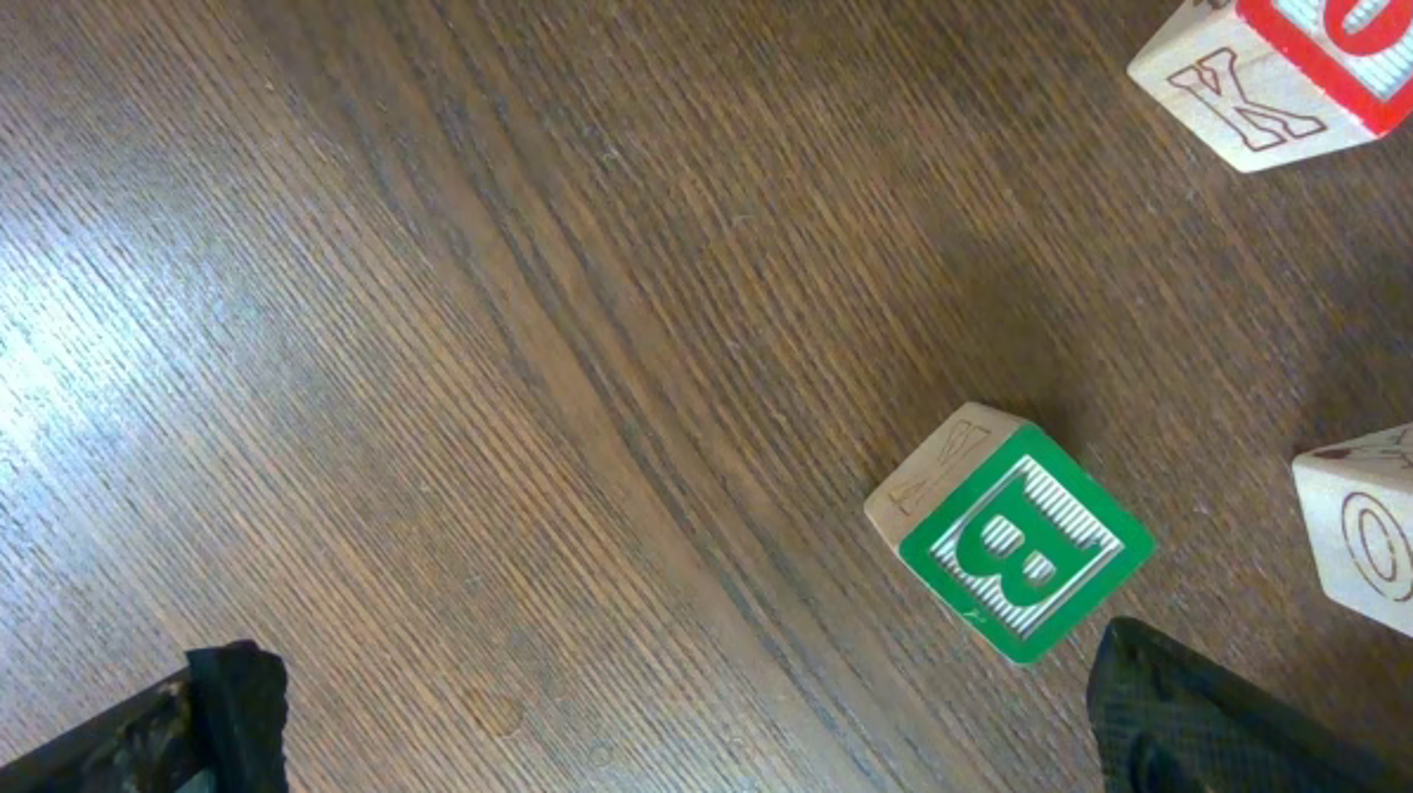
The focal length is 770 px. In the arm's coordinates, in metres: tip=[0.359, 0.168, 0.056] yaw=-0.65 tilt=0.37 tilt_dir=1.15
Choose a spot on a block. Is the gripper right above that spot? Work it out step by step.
Block: at (1281, 62)
Spot straight below the gripper: (696, 511)
Error right in the image ≈ 0.112 m
Error up in the image ≈ 0.096 m
Image right, in the arm's axes = (cos(yaw), sin(yaw)) = (cos(-0.65), sin(-0.65)) = (0.796, -0.605)
Image up, in the arm's axes = (-sin(yaw), cos(yaw)) = (0.605, 0.796)
Move = error right × image right + error up × image up = 0.112 × (0.796, -0.605) + 0.096 × (0.605, 0.796) = (0.147, 0.009) m
New position = tip + move = (0.359, 0.168) + (0.147, 0.009) = (0.506, 0.177) m
Length of the move = √(0.147² + 0.009²) = 0.147 m
Lined up (within 0.02 m)? 0.147 ≥ 0.02, so no
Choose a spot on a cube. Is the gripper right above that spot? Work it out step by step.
Cube: at (1355, 476)
Spot straight below the gripper: (696, 511)
Error right in the image ≈ 0.147 m
Error up in the image ≈ 0.014 m
Image right, in the arm's axes = (cos(yaw), sin(yaw)) = (cos(-0.65), sin(-0.65)) = (0.796, -0.605)
Image up, in the arm's axes = (-sin(yaw), cos(yaw)) = (0.605, 0.796)
Move = error right × image right + error up × image up = 0.147 × (0.796, -0.605) + 0.014 × (0.605, 0.796) = (0.125, -0.078) m
New position = tip + move = (0.359, 0.168) + (0.125, -0.078) = (0.484, 0.090) m
Length of the move = √(0.125² + (-0.078)²) = 0.147 m
Lined up (within 0.02 m)? 0.147 ≥ 0.02, so no
